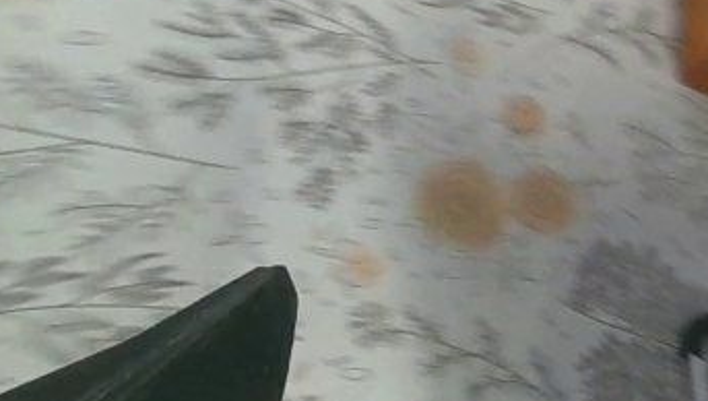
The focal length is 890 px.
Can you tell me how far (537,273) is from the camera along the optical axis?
0.37 metres

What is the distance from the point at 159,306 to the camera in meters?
0.32

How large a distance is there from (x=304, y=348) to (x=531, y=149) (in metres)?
0.13

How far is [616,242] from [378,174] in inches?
4.55

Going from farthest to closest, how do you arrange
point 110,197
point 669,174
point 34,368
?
point 669,174 > point 110,197 > point 34,368

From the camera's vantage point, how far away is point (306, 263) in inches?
13.32

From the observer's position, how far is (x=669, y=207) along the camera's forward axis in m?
0.41

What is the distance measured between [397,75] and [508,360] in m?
0.12

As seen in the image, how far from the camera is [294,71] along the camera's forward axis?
1.169 ft

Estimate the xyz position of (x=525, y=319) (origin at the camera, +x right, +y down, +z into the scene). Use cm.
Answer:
(7.1, 4.9, 36.4)

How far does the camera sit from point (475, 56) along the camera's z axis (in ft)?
1.27

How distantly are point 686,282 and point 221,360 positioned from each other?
1.061ft

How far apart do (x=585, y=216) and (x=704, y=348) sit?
8.5cm

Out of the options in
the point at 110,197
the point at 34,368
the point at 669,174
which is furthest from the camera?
the point at 669,174

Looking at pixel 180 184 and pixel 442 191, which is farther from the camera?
pixel 442 191

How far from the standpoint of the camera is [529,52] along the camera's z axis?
0.40 m

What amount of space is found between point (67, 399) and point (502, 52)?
1.054 ft

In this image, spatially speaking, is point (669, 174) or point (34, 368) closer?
point (34, 368)

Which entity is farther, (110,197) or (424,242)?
(424,242)

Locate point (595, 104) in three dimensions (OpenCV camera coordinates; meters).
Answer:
(0.114, -0.045, 0.406)

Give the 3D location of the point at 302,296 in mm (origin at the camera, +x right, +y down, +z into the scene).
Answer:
(-16, 34, 334)

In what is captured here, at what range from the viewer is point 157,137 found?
1.088 ft

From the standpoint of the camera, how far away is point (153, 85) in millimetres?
336
